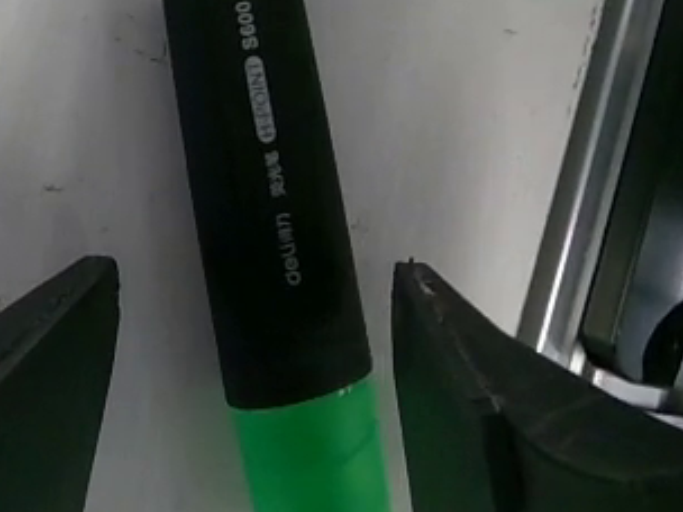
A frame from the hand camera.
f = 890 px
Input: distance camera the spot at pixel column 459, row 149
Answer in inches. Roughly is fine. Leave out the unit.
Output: 7
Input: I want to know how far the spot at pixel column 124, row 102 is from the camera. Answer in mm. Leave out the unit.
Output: 146
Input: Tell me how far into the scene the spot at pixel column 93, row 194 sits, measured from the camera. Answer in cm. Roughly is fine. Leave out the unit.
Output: 15
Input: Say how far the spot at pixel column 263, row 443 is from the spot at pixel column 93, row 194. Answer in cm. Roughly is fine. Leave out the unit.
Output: 5
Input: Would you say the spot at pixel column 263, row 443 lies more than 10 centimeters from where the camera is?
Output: yes
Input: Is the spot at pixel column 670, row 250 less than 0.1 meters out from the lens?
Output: no
